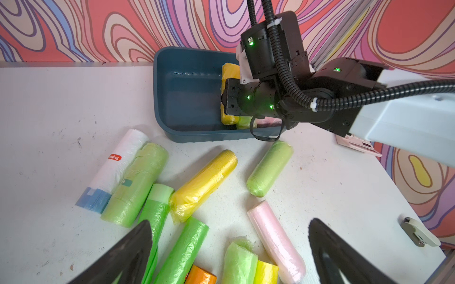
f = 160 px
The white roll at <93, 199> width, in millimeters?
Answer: I'd estimate 39 mm.
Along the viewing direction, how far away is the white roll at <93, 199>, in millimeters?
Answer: Close to 247 mm.
